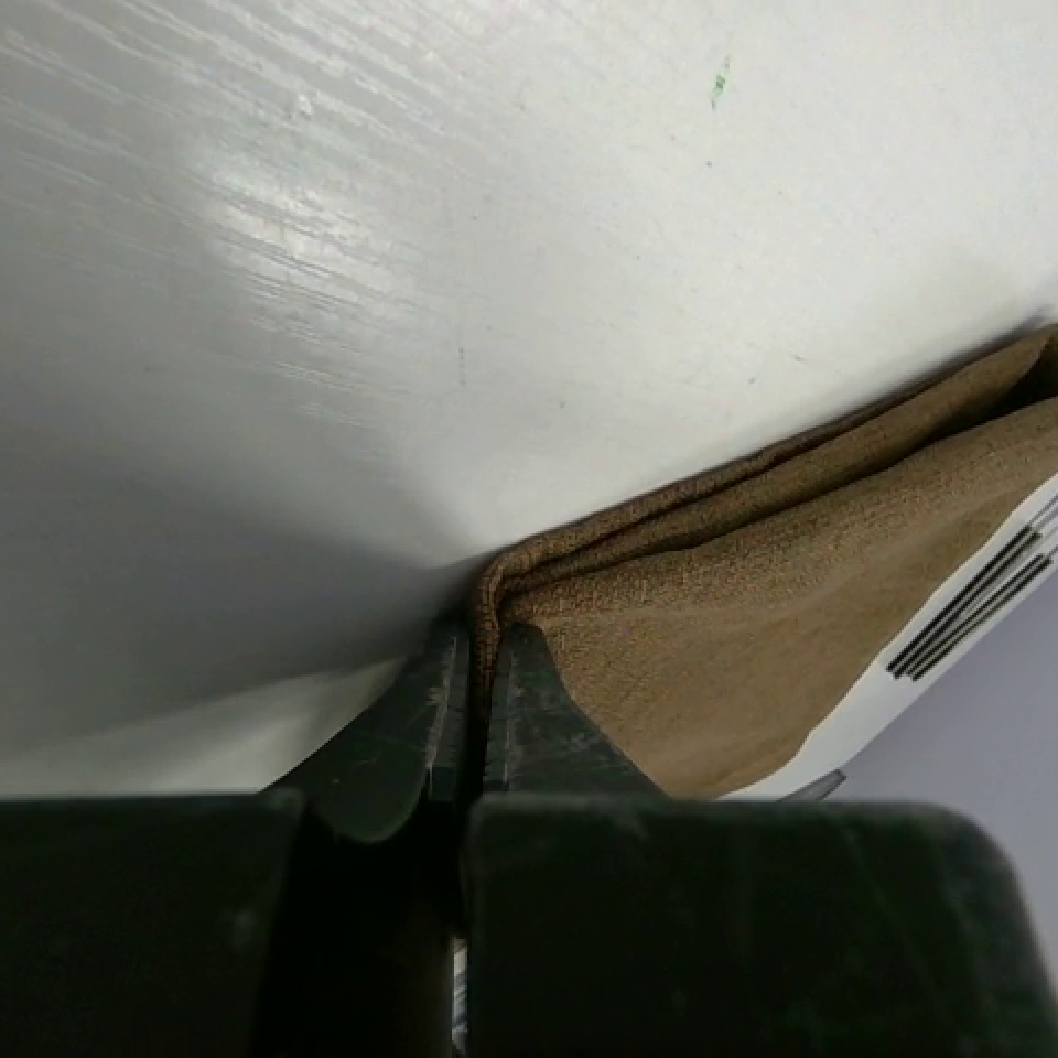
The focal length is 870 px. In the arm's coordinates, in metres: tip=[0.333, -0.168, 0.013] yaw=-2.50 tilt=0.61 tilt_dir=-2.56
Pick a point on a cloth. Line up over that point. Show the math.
Cloth: pixel (710, 611)
Spot straight below the gripper: (476, 617)
Offset right in the image ≈ 0.044 m
Offset up in the image ≈ -0.018 m
Image right, in the arm's axes = (cos(yaw), sin(yaw)) = (cos(-2.50), sin(-2.50)) = (-0.801, -0.598)
Image up, in the arm's axes = (-sin(yaw), cos(yaw)) = (0.598, -0.801)
Move = offset right * image right + offset up * image up = 0.044 * (-0.801, -0.598) + (-0.018) * (0.598, -0.801) = (-0.046, -0.012) m
New position = tip + move = (0.333, -0.168) + (-0.046, -0.012) = (0.287, -0.180) m
Distance to move = sqrt((-0.046)^2 + (-0.012)^2) = 0.048 m
Lined up before moving (within 0.02 m)? 0.048 >= 0.02, so no
